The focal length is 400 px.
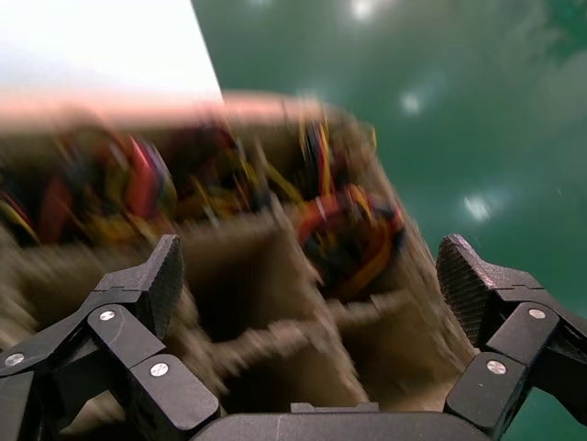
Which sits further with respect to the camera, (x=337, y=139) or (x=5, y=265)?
(x=337, y=139)

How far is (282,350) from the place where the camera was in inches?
10.51

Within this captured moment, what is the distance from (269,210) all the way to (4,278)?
0.181 m

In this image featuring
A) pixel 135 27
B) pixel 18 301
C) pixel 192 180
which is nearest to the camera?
pixel 18 301

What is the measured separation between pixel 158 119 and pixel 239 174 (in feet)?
0.246

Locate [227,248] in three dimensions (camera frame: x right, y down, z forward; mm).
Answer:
(-52, 22, 310)

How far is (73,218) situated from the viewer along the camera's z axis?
0.251 m

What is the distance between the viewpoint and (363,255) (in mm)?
352

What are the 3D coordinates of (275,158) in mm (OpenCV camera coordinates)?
(-16, -55, 359)

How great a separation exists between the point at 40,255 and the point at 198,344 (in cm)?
10.9

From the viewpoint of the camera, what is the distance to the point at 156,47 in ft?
2.222

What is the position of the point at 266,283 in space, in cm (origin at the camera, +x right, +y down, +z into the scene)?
(-2.4, 5.6, 35.4)

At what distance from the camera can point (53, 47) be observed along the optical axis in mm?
593

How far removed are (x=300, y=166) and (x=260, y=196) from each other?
0.062 metres

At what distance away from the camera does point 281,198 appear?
0.346 metres

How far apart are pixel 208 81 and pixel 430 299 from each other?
21.04 inches

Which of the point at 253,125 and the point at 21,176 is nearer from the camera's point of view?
the point at 21,176

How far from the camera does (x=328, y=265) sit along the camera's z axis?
1.183 feet

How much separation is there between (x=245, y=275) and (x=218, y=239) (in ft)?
0.323

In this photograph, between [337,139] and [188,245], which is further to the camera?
[337,139]

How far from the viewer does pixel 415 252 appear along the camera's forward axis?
13.54 inches

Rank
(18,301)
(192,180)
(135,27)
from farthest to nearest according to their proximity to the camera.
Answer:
1. (135,27)
2. (192,180)
3. (18,301)

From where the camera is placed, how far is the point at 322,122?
35.8 centimetres
